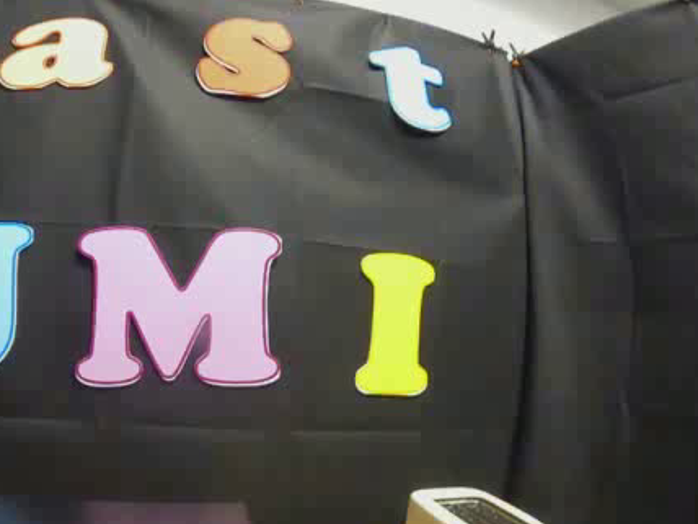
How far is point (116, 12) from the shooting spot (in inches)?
38.41

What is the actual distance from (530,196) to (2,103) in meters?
1.14

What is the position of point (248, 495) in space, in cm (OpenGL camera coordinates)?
(-16.9, -46.9, -84.6)

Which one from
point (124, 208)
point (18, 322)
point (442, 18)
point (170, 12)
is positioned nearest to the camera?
point (18, 322)

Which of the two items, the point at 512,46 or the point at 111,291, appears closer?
the point at 111,291

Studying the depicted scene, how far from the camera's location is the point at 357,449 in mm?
946

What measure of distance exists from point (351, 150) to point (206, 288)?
0.44 m

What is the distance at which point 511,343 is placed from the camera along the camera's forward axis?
113.7cm

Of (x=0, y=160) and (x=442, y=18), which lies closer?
(x=0, y=160)

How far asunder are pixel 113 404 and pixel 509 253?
35.43 inches

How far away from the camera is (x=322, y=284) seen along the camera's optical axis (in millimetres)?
997

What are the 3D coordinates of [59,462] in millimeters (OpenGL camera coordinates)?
(-484, -370, -739)

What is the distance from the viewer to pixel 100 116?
0.91 metres

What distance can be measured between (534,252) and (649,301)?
29.7 centimetres

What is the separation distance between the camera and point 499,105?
1280 millimetres

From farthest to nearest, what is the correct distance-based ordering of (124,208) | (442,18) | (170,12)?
1. (442,18)
2. (170,12)
3. (124,208)

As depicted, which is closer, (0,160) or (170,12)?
(0,160)

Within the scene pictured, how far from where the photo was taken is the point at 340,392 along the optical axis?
960mm

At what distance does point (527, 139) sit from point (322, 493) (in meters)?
1.05

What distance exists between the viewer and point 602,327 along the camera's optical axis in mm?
1057

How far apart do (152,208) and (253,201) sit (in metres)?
0.18

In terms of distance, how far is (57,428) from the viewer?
755 mm

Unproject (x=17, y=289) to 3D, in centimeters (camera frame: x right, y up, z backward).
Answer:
(-55.7, -2.6, -78.9)
